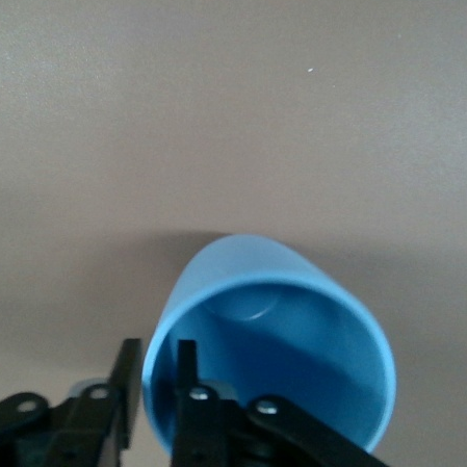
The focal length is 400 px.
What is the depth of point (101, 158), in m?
0.216
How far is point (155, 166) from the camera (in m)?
0.216
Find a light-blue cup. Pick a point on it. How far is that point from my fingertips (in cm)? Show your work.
Where the fingertips would meet: at (161, 365), depth ≈ 16.4 cm
Light-blue cup: at (276, 329), depth ≈ 19.4 cm
Forward = object depth - fingertip depth = 19.4 - 16.4 = 3.0 cm
Right of the fingertips ≈ 5.4 cm
Down from the fingertips ≈ -0.6 cm
Total distance = √(forward² + right² + down²) = √(3.0² + 5.4² + (-0.6)²) = 6.2 cm
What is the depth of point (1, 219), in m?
0.221
